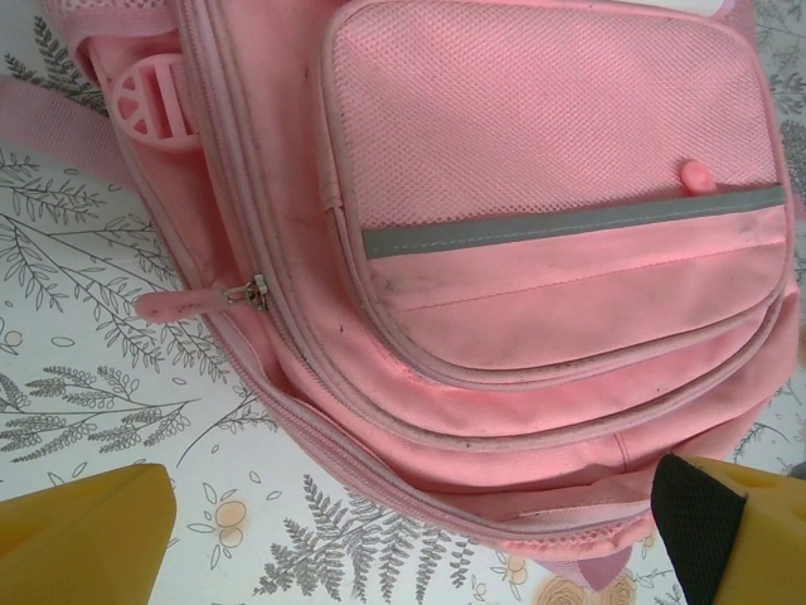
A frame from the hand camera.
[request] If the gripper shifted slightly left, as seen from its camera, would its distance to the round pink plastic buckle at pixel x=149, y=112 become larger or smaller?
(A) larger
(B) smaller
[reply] B
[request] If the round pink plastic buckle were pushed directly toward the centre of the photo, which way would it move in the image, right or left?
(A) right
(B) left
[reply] A
